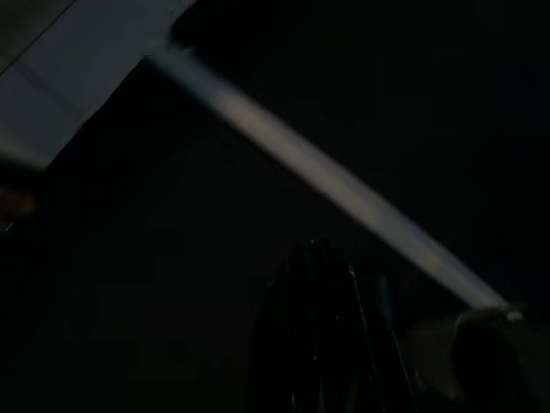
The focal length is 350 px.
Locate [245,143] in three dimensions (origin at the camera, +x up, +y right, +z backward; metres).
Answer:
(0.120, -0.068, -0.699)

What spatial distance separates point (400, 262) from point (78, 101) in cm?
70.1

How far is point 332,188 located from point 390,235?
15.2cm

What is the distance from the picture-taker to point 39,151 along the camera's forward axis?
2.095 ft

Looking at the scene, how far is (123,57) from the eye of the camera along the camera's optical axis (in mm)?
681

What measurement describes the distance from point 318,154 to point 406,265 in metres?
0.29

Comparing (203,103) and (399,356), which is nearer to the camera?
(399,356)

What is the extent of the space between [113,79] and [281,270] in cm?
70.9

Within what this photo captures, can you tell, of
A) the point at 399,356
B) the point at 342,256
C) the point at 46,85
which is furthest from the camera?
the point at 46,85

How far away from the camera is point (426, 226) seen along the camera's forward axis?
71.2 cm

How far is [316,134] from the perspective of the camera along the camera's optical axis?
0.71 metres

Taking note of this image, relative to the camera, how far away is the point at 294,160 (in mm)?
705

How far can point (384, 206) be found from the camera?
71.1 cm

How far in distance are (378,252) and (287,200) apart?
0.21 m

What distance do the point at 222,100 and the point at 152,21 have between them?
21.1 cm

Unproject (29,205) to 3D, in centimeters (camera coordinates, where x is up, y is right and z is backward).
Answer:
(-0.4, -45.4, -62.8)

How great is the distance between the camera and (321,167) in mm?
708

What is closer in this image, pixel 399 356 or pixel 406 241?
pixel 399 356

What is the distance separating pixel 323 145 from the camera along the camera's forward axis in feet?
2.34

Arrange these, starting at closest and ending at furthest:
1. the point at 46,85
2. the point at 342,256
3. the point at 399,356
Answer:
the point at 399,356 < the point at 342,256 < the point at 46,85

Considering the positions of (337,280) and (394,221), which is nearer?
(337,280)

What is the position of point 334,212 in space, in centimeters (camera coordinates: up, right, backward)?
(-1.8, 11.2, -70.4)

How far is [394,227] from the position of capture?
711 millimetres
